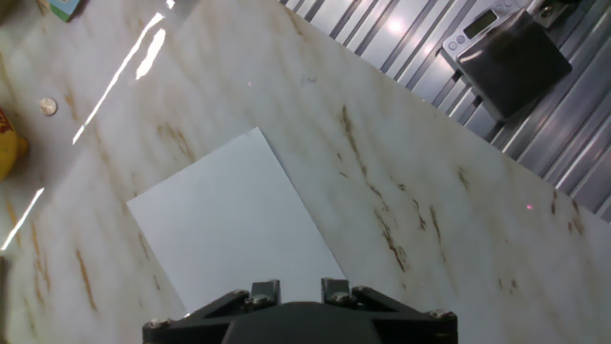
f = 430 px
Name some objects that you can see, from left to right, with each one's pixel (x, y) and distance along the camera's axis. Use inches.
- yellow container: [12, 146], 21.6 in
- silver coin: [48, 105], 23.4 in
- white paper sheet: [233, 218], 22.7 in
- digital pocket scale: [508, 58], 20.7 in

